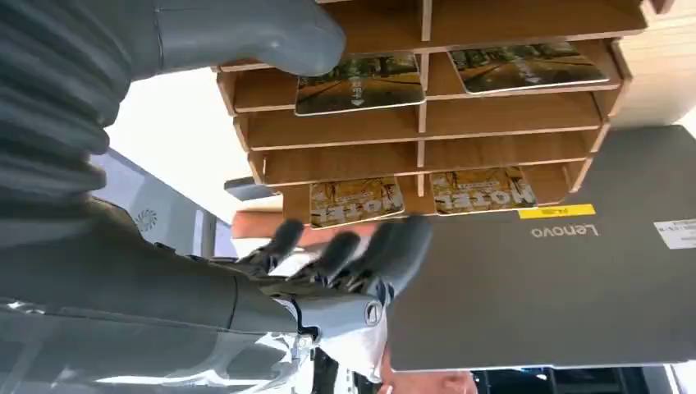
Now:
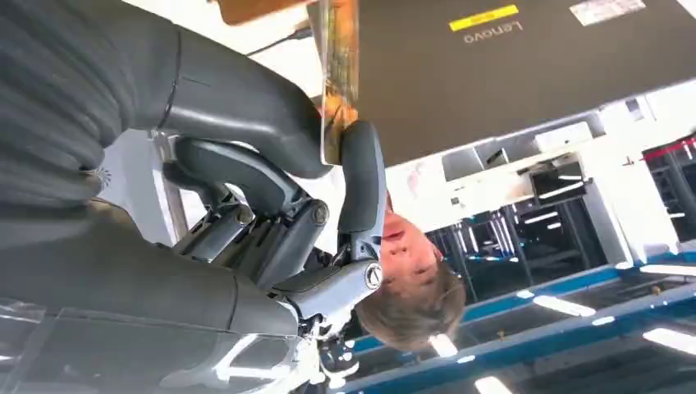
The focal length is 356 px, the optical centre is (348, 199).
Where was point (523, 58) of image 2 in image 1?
[595, 271]
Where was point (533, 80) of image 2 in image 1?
[605, 301]
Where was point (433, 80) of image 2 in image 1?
[492, 272]
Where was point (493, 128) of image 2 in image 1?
[553, 352]
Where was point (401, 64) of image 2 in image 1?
[460, 244]
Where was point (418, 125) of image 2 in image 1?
[468, 325]
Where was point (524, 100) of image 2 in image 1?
[593, 325]
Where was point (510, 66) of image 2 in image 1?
[580, 276]
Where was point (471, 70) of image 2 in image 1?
[535, 270]
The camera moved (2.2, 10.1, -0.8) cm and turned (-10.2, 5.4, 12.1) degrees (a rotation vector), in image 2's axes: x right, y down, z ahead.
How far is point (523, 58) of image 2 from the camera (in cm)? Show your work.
Match in image 1: (595, 271)
Lens distortion: small
Corrected for the turn = (595, 271) rotated by (10.2, -5.4, -12.1) degrees = (549, 159)
Disparity in y = 159 - 58 = 101 px
Pixels from centre = 159 - 199 = -40 px
Depth = (focal length * move down - pixels from centre * move ahead) / disparity = (356 * 10.1 - (-40) * (-0.8)) / 101 = (3595.6 - 32) / 101 = 3563.6 / 101 = 35.3 cm
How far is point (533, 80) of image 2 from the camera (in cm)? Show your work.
Match in image 1: (605, 301)
Lens distortion: small
Corrected for the turn = (605, 301) rotated by (10.2, -5.4, -12.1) degrees = (560, 184)
Disparity in y = 184 - 80 = 104 px
Pixels from centre = 184 - 199 = -15 px
Depth = (focal length * move down - pixels from centre * move ahead) / disparity = (356 * 10.1 - (-15) * (-0.8)) / 104 = (3595.6 - 12) / 104 = 3583.6 / 104 = 34.5 cm
